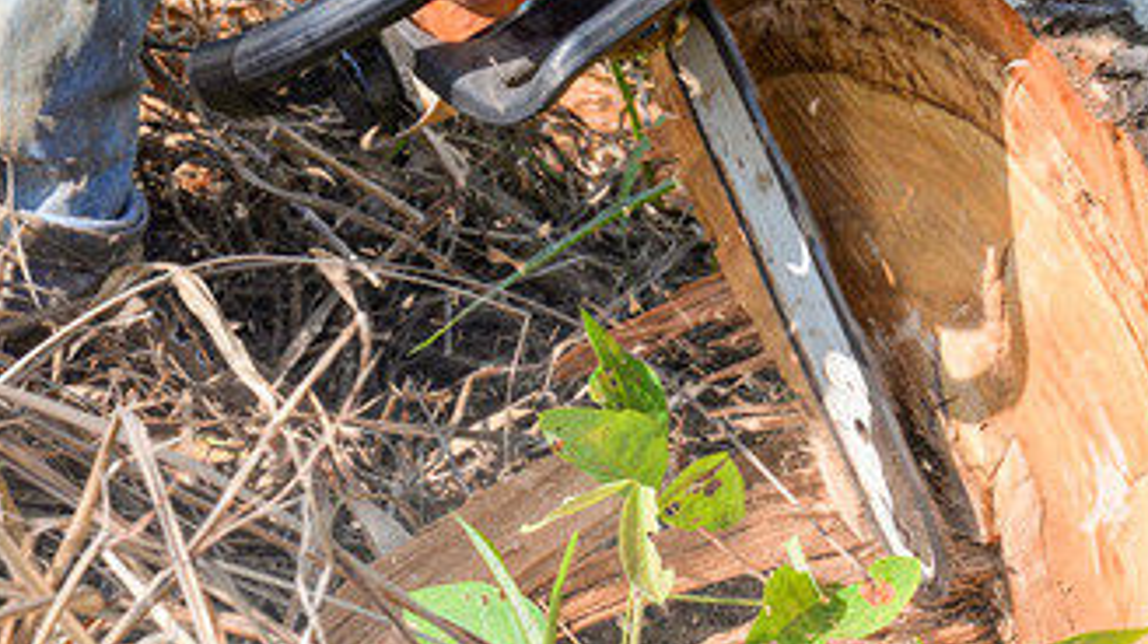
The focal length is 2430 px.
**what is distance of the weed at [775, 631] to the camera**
933 mm

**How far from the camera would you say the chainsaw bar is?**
1060 mm

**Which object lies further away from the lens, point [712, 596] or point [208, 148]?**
Point [208, 148]

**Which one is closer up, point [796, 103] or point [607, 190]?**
Point [796, 103]

